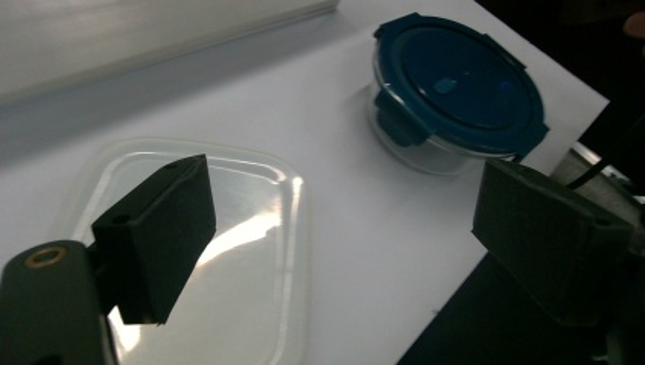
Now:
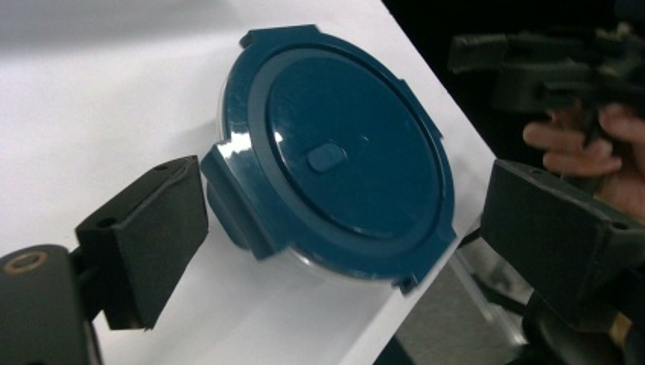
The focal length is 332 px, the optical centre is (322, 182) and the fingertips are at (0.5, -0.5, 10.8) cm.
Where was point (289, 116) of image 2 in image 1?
[417, 67]
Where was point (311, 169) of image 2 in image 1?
[437, 94]
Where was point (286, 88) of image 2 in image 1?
[410, 52]
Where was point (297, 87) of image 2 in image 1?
[416, 50]
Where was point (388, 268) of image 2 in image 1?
[505, 144]
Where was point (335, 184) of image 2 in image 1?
[455, 100]
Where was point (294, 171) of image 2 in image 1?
[428, 96]
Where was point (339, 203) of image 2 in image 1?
[460, 110]
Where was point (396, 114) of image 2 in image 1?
[484, 56]
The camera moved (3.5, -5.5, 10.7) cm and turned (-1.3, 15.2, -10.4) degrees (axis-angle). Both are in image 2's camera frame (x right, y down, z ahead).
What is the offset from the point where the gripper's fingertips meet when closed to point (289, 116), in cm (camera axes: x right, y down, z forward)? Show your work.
Match in image 1: (417, 67)
Lens distortion: small
Without the rotation = (417, 67) rotated by (1.3, -15.2, 10.4) degrees = (346, 75)
Disparity in x = 346 − 289 = 57 px
Pixels from centre = 346 − 322 = 24 px
Depth = (focal length × move right − pixels from centre × move ahead) ÷ disparity = (332 × 3.5 − 24 × 10.7) ÷ 57 = (1162 − 256.8) ÷ 57 = 905.2 ÷ 57 = 15.9 cm
Right of the camera = (x − centre x) × depth ÷ focal length = (289 − 322) × 15.9 ÷ 332 = -1.6 cm
Down from the camera = (y − centre y) × depth ÷ focal length = (116 − 182) × 15.9 ÷ 332 = -3.2 cm
From the fingertips = (right, down, depth) − fingertips = (-1.6, -3.2, 15.9) − (0.5, -0.5, 10.8) = (-2.1, -2.7, 5.1) cm
Between the fingers? no
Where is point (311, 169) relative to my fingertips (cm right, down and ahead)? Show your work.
Match in image 1: (437, 94)
Lens distortion: small
Without the rotation = (437, 94) rotated by (1.3, -15.2, 10.4) degrees = (359, 105)
Disparity in y = 105 − 169 = -64 px
Pixels from centre = 105 − 182 = -77 px
Depth = (focal length × move down − pixels from centre × move ahead) ÷ disparity = (332 × (-5.5) − (-77) × 10.7) ÷ (-64) = (-1826 − (-823.9)) ÷ (-64) = -1002.1 ÷ (-64) = 15.7 cm
Right of the camera = (x − centre x) × depth ÷ focal length = (311 − 322) × 15.7 ÷ 332 = -0.5 cm
Down from the camera = (y − centre y) × depth ÷ focal length = (169 − 182) × 15.7 ÷ 332 = -0.6 cm
From the fingertips = (right, down, depth) − fingertips = (-0.5, -0.6, 15.7) − (0.5, -0.5, 10.8) = (-1.0, -0.1, 4.9) cm
Between the fingers? no
